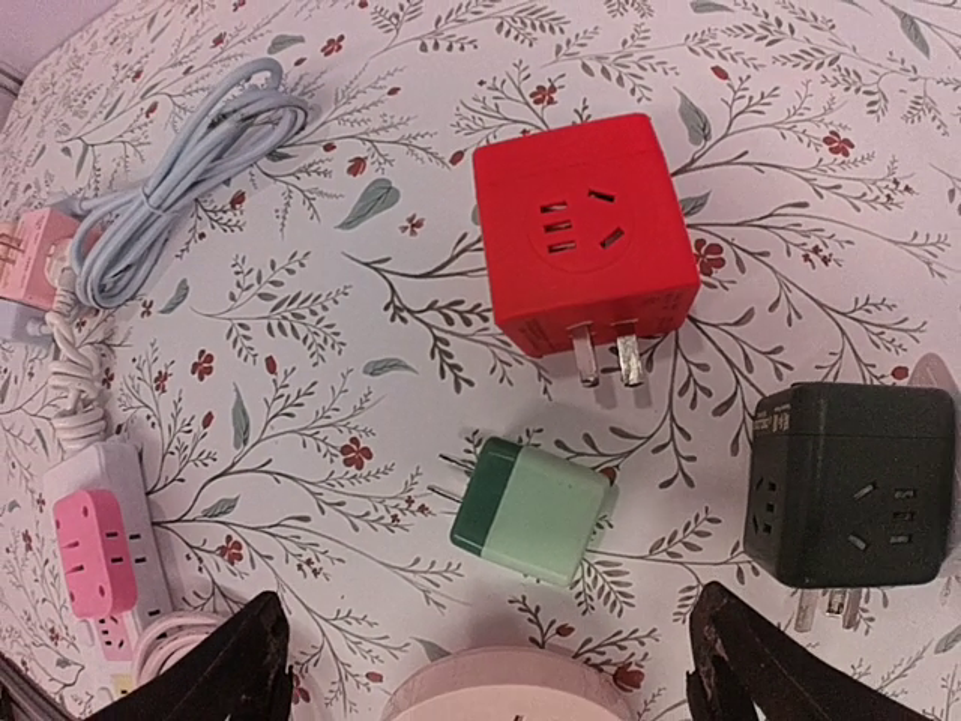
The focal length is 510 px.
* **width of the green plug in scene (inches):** 1.7
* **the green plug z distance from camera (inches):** 6.3
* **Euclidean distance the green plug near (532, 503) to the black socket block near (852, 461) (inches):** 3.9
